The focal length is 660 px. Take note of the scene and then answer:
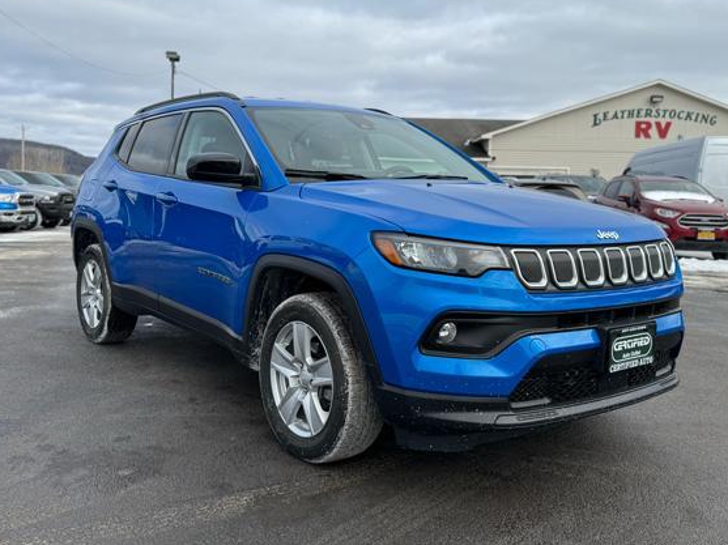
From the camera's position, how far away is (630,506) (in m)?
2.78

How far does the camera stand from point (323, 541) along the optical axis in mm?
2461

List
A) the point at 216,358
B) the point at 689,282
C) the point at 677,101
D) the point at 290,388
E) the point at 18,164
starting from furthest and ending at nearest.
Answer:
the point at 18,164
the point at 677,101
the point at 689,282
the point at 216,358
the point at 290,388

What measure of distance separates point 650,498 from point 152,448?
2.28 meters

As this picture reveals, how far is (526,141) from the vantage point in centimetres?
3308

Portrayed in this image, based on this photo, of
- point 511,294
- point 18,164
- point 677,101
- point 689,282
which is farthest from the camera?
point 18,164

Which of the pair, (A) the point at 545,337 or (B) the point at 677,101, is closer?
(A) the point at 545,337

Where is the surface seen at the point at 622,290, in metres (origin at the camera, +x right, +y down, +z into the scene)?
(1.07, 0.08, 2.76)

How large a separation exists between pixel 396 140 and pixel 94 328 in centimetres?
282

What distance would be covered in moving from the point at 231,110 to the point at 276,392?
1663 millimetres

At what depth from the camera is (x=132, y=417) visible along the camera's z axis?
12.0ft

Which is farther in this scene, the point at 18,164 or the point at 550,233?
the point at 18,164

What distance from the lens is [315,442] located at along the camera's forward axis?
9.69 ft

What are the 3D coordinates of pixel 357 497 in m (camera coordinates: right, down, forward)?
(-0.03, 0.94, 2.80)

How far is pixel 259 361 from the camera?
3312 mm

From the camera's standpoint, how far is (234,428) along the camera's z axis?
3.53 metres

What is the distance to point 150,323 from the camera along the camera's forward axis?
6003 mm

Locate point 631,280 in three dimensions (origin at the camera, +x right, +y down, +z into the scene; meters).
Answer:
(1.13, 0.03, 2.82)

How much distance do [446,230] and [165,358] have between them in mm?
3010

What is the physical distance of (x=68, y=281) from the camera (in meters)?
8.70

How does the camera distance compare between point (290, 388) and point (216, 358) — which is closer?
point (290, 388)

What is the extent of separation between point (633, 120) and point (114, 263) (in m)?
32.6

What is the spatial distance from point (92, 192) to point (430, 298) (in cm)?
366
